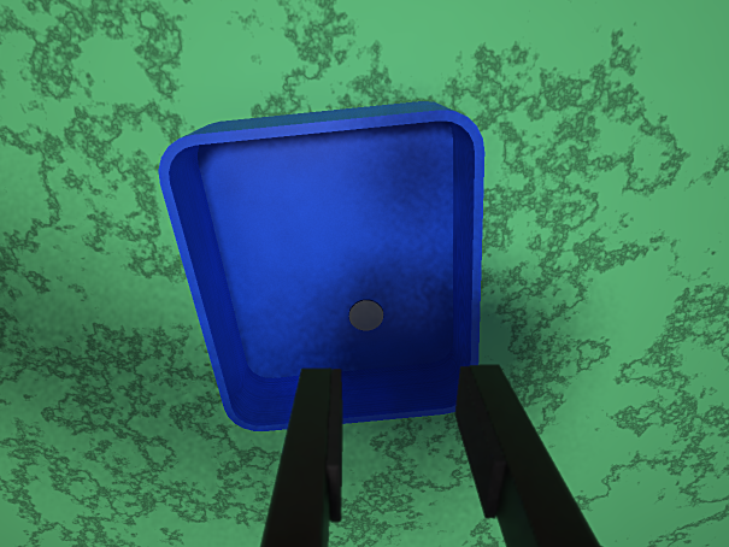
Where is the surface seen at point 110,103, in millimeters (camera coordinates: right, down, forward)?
(-133, -89, 234)

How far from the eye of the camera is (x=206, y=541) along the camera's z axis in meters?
0.384

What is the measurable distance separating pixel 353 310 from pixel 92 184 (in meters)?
0.167

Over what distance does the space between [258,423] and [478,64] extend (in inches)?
9.30

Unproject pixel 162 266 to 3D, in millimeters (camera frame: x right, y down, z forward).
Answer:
(-124, -4, 274)

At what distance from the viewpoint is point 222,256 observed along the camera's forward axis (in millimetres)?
270

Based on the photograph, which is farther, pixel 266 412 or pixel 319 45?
pixel 266 412

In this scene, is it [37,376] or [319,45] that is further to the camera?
[37,376]

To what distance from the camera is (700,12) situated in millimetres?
230

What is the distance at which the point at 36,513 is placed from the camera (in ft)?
1.182

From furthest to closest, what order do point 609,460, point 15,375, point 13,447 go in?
point 609,460
point 13,447
point 15,375

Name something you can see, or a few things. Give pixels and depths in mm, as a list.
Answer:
- coin [365,315]: 289 mm
- tray [333,251]: 272 mm

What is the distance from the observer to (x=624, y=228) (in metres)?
0.278

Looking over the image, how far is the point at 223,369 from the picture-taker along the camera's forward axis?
0.835 feet

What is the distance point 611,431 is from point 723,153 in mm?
211

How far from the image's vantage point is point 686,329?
0.312m

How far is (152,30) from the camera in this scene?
221 mm

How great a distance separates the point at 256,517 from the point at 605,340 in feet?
1.006
